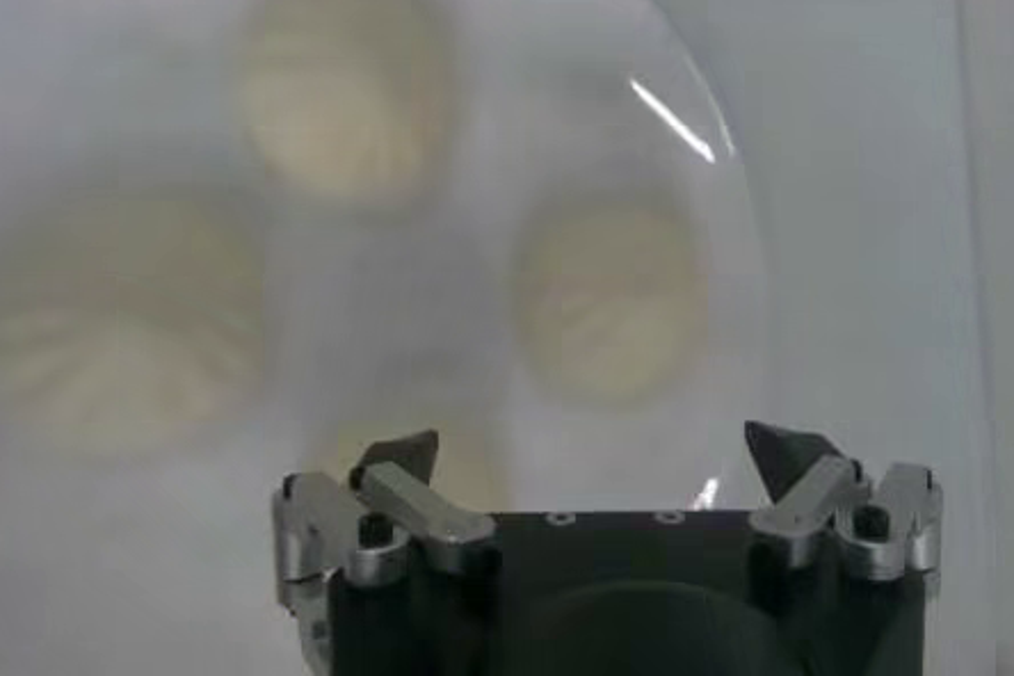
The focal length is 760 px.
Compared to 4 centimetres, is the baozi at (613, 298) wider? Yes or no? yes
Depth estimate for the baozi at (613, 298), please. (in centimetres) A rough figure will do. 32
